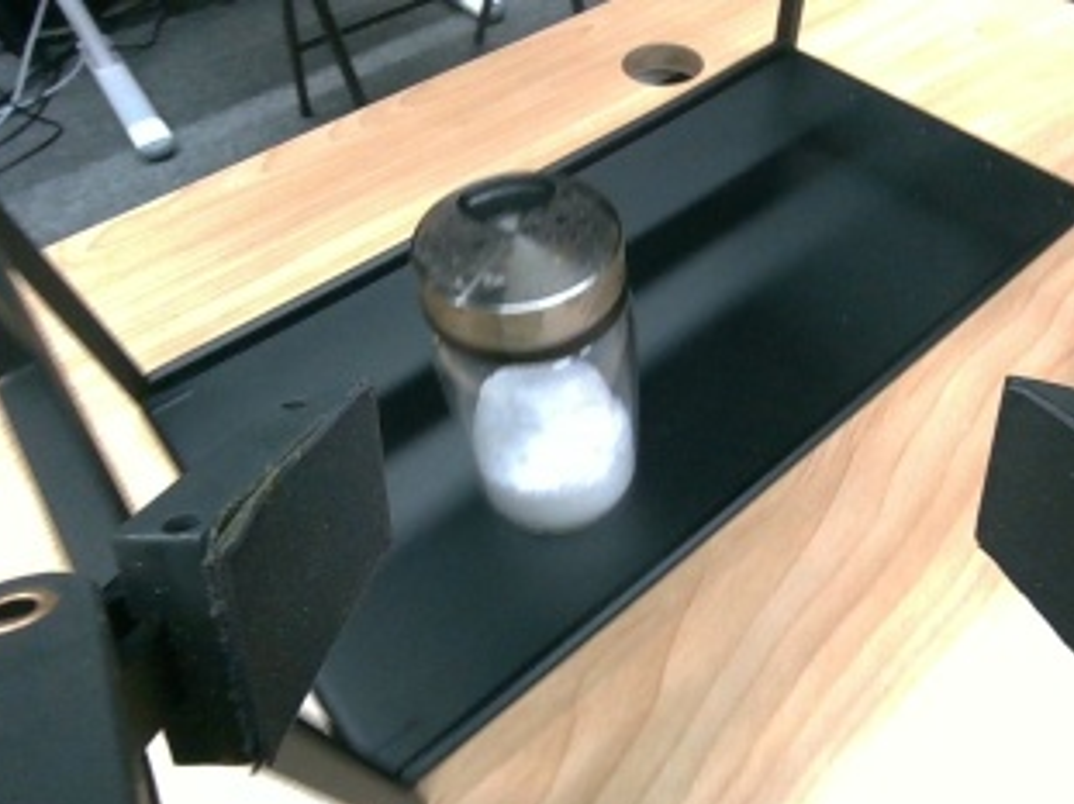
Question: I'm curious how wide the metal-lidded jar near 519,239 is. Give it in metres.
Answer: 0.053

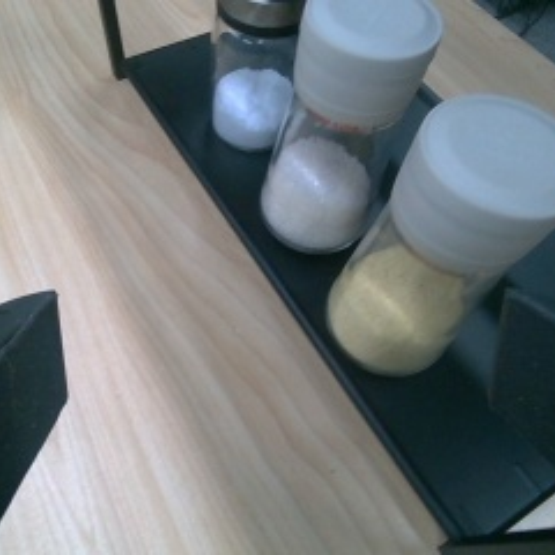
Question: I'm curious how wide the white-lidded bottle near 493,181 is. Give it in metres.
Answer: 0.052

